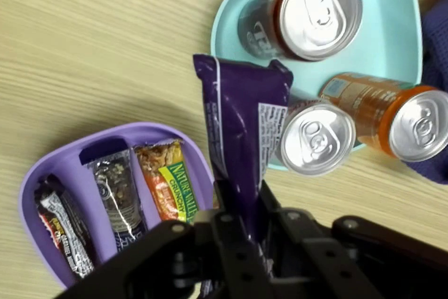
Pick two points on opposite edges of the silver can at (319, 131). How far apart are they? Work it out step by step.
Real span ≈ 5.5 cm
Opposite edges: (312, 175), (324, 101)
Span in the image = √((324 - 312)² + (175 - 101)²) = 75 px
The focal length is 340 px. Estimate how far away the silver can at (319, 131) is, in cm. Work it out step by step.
Distance from the camera = focal length × real span / span in the image = 340 × 5.5 / 75 = 24.9 cm
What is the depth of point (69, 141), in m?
0.332
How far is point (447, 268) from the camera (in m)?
0.097
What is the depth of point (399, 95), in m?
0.250
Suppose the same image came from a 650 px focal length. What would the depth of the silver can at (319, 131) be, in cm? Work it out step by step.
Distance from the camera = focal length × real span / span in the image = 650 × 5.5 / 75 = 47.7 cm
